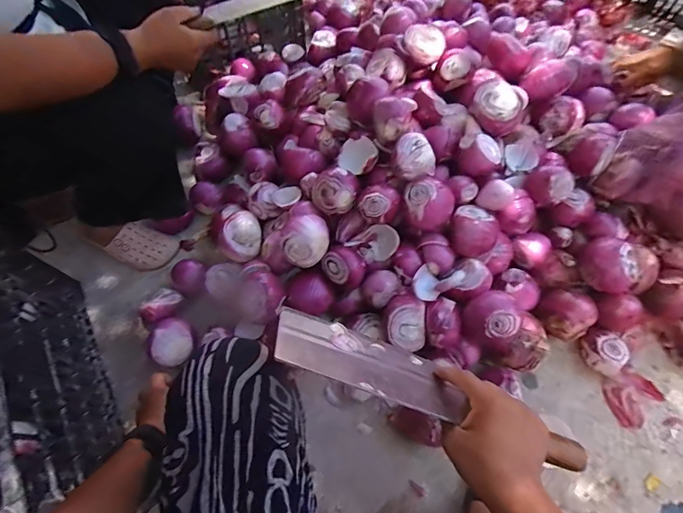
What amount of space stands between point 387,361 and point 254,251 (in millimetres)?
456

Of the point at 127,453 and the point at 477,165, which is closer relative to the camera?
the point at 127,453

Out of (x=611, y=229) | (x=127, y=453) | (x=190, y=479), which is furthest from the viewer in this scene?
(x=611, y=229)

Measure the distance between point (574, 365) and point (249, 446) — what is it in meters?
0.687

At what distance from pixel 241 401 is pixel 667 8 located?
1614 mm

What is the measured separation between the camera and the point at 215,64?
102.9 centimetres

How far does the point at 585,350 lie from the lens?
71.8 centimetres

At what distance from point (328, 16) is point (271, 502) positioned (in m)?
1.266

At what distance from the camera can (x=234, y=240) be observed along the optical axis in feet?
2.421

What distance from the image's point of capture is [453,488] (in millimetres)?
633

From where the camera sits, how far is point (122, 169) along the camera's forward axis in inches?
38.86

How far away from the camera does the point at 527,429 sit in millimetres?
319

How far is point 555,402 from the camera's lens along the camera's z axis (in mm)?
713

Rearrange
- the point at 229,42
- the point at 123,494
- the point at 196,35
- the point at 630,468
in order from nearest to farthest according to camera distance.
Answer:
the point at 123,494 < the point at 196,35 < the point at 630,468 < the point at 229,42

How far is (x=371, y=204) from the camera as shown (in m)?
0.668

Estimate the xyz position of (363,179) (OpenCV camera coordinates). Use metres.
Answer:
(0.043, -0.150, 0.742)

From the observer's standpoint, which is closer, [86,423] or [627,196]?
[86,423]

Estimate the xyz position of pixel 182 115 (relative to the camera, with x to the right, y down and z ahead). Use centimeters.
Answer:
(-38.3, -34.1, 91.8)

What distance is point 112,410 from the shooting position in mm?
682

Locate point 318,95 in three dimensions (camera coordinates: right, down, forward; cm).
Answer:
(-5.2, -37.0, 87.3)

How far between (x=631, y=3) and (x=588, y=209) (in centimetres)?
91.5

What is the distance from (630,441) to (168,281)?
91.6cm

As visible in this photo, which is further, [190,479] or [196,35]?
[196,35]
